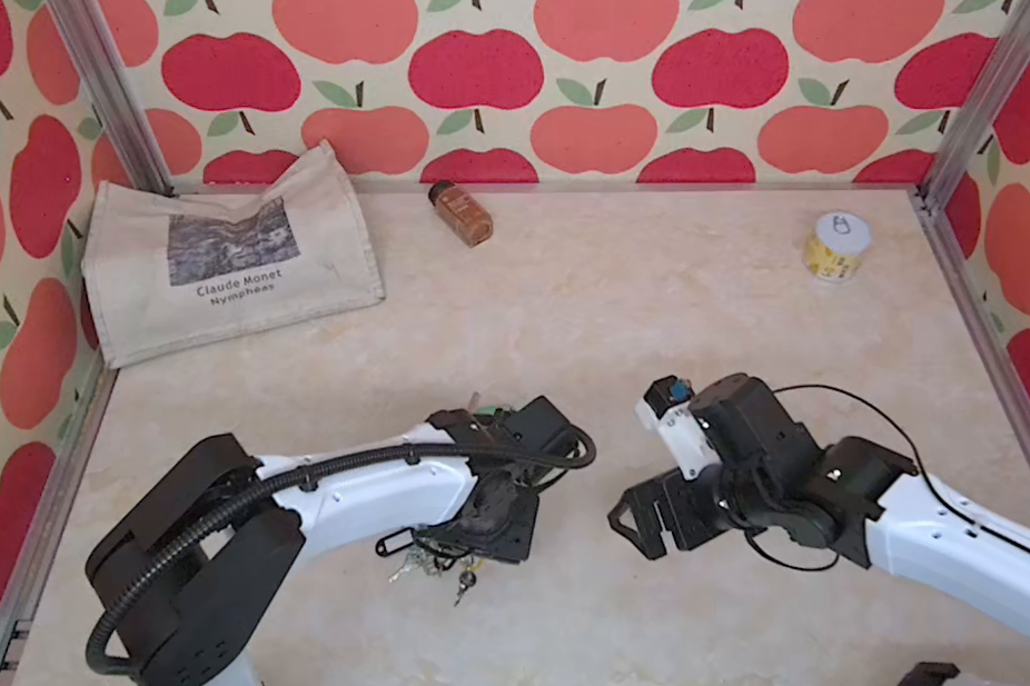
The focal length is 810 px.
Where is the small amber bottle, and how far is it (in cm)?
(459, 209), 116.2 cm
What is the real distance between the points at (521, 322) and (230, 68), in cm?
53.0
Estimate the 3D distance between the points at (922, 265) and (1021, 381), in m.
0.196
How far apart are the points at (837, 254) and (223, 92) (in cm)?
88.2
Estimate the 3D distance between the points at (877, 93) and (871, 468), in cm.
73.4
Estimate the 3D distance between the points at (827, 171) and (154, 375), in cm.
101.0
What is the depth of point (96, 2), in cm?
104.7
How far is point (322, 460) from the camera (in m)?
0.527
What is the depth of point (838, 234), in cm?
110.8
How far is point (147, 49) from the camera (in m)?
1.099
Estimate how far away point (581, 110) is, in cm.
117.5
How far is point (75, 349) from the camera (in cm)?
106.1
